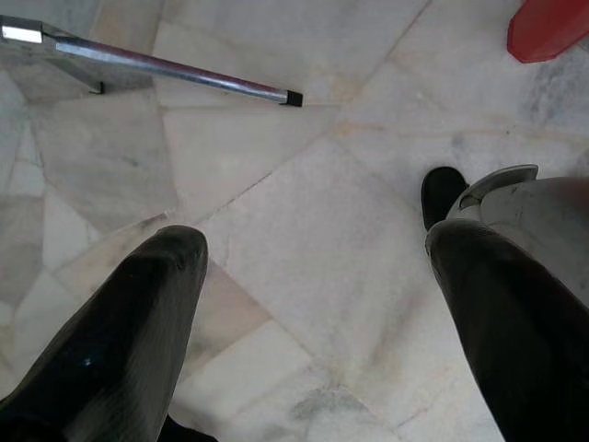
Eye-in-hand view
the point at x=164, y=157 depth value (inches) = 27.7
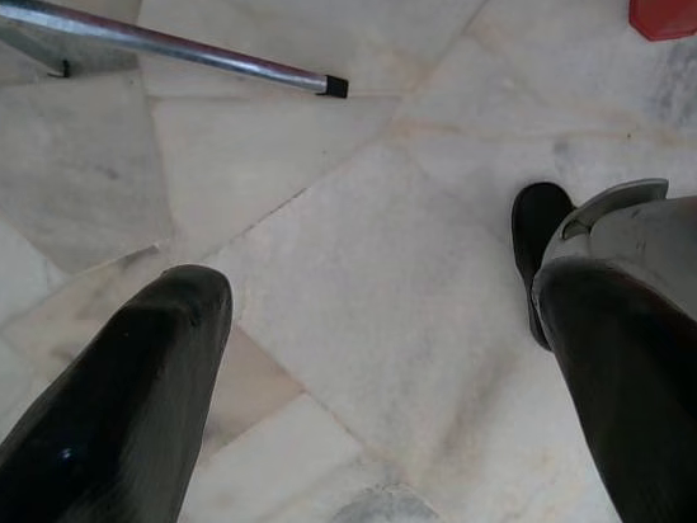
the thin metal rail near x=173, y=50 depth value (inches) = 18.5
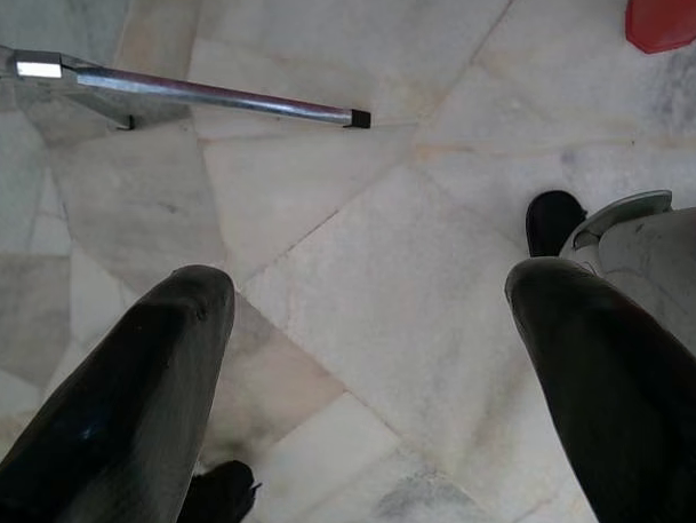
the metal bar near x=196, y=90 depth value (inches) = 18.6
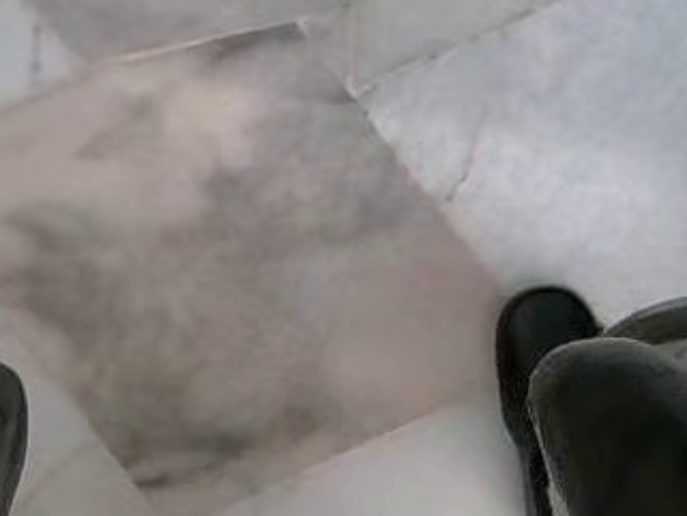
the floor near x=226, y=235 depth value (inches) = 24.7
